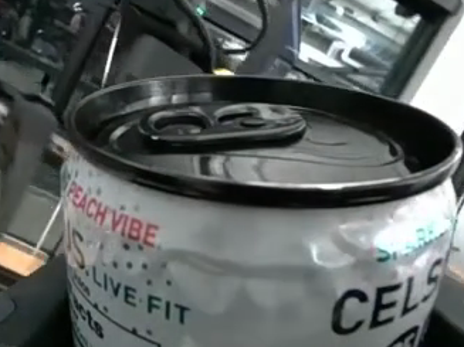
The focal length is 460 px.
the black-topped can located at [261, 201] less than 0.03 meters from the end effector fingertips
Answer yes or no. No.
